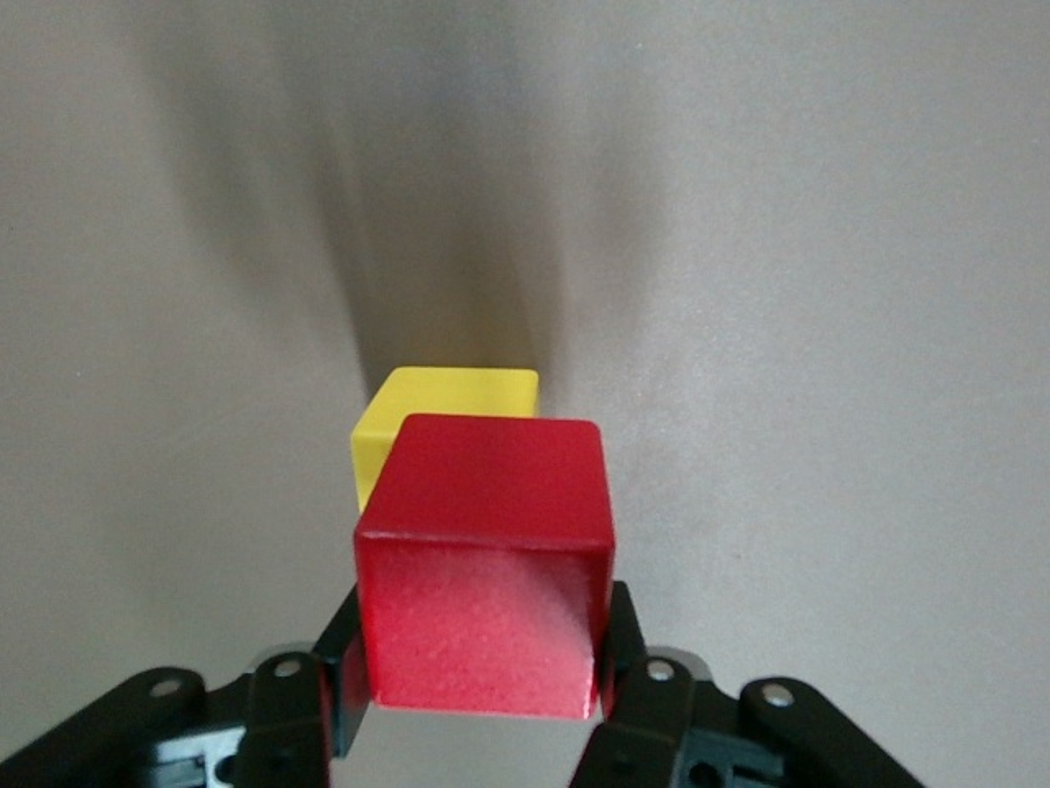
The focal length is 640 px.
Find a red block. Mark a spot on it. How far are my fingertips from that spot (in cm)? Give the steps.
Where the fingertips would meet: pixel (489, 641), depth ≈ 16.4 cm
Red block: pixel (486, 567), depth ≈ 12.0 cm
Forward = object depth - fingertip depth = 12.0 - 16.4 = -4.4 cm
Right of the fingertips ≈ 0.2 cm
Down from the fingertips ≈ -3.1 cm
Total distance = √(forward² + right² + down²) = √((-4.4)² + 0.2² + (-3.1)²) = 5.4 cm
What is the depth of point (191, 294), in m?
0.210
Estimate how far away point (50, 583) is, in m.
0.270
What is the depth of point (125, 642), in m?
0.282
